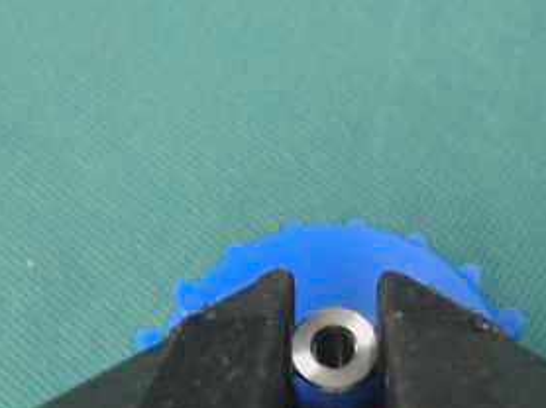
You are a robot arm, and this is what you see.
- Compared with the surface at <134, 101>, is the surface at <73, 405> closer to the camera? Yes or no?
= Yes.
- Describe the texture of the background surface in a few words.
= Fine diagonal ribbed lines
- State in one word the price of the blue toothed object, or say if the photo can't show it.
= Unknown
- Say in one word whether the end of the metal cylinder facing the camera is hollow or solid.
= Hollow
